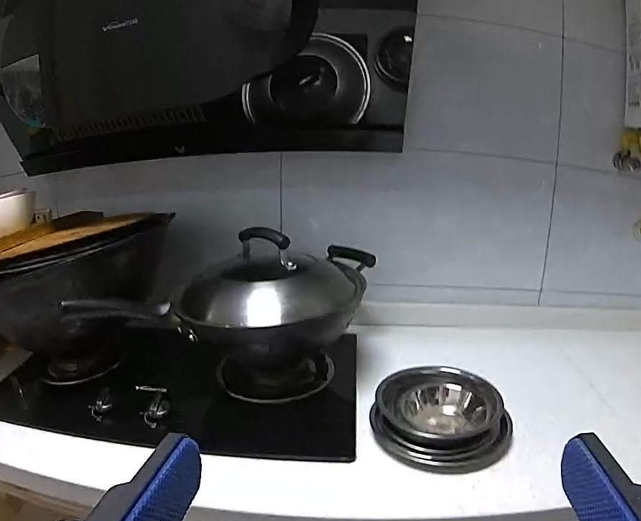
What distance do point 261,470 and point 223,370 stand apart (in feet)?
0.84

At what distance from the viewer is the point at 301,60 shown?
2.472ft

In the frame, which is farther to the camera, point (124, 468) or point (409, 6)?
point (409, 6)

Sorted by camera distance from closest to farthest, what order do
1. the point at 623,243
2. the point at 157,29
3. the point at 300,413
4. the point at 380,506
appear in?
the point at 380,506
the point at 157,29
the point at 300,413
the point at 623,243

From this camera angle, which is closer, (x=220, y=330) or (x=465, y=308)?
(x=220, y=330)

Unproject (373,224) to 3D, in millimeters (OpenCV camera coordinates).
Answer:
(109, -75, 911)

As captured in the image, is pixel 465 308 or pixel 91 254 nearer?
pixel 91 254

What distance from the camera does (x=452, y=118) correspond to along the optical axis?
837 mm

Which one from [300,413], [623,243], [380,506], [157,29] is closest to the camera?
[380,506]

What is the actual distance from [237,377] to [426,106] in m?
0.62

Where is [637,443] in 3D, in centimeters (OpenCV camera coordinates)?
(47.0, 26.5, 49.8)

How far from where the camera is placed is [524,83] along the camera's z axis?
2.622ft

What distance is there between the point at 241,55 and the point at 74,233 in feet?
1.25

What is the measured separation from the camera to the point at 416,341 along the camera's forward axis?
867mm

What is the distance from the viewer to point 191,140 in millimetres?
829

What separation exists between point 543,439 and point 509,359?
255mm

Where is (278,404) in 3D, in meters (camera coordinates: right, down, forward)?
(-0.066, 0.216, 0.647)

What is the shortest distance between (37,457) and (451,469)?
0.58 meters

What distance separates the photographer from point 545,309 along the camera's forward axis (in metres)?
0.91

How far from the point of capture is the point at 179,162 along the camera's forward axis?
911mm

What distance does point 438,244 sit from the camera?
0.91 m

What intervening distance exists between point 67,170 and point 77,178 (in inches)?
1.50

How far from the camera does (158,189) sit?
0.93m
